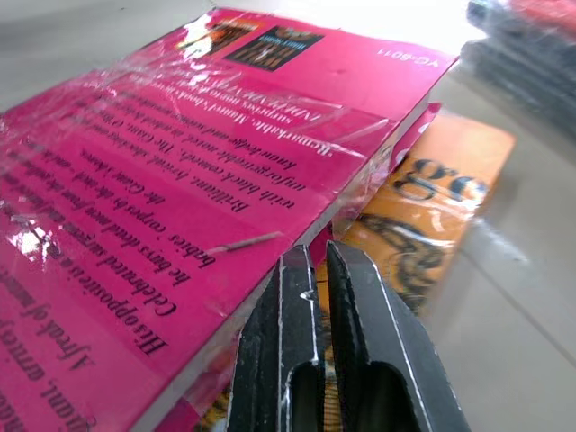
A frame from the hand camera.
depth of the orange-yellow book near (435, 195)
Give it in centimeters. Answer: Estimated at 14.7 cm.
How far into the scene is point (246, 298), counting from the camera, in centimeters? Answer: Looks like 9.5 cm.
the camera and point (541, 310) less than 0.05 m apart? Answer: no
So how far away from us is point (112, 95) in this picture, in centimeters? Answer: The depth is 17.4 cm.
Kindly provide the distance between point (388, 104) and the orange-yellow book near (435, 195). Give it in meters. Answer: That's roughly 0.042 m.
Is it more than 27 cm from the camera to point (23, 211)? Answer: no
